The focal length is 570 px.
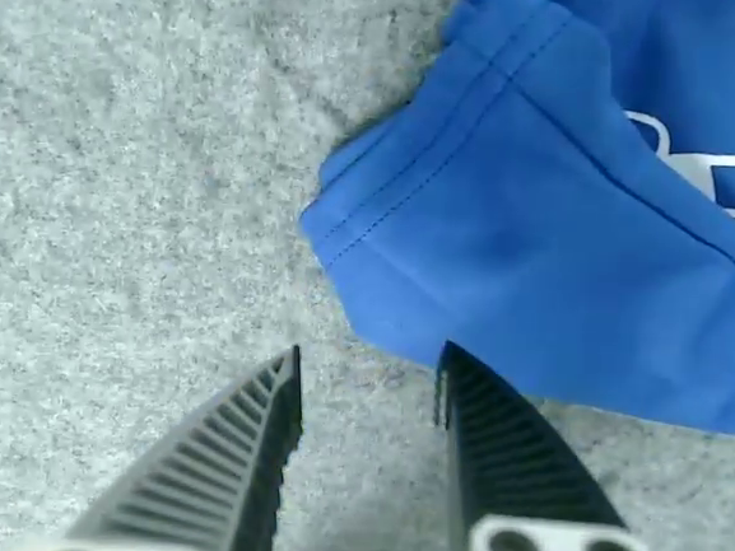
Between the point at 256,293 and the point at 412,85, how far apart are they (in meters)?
0.08

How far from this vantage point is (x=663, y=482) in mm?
241

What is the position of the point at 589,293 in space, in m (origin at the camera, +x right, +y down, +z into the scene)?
(0.075, 0.006, 0.198)

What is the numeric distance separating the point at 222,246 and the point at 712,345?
0.571ft

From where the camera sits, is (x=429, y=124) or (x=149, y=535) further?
(x=429, y=124)

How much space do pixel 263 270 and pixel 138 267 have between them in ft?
0.13

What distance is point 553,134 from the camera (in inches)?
6.95

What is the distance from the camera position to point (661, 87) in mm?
175

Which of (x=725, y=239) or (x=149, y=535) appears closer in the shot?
(x=149, y=535)

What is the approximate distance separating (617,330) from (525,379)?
36 mm

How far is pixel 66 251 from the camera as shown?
182mm

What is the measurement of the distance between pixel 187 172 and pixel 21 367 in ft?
0.31

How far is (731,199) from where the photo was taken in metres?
0.19

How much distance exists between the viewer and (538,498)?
0.09 metres

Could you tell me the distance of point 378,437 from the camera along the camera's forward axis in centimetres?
21.8

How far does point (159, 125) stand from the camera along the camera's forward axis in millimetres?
169

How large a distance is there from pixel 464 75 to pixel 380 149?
3.2cm

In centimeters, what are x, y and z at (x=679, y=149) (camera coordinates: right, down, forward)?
(9.7, -3.9, 18.2)

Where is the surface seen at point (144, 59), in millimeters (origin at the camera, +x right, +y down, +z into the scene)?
(-63, -61, 161)

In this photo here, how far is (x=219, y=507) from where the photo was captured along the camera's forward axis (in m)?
0.08
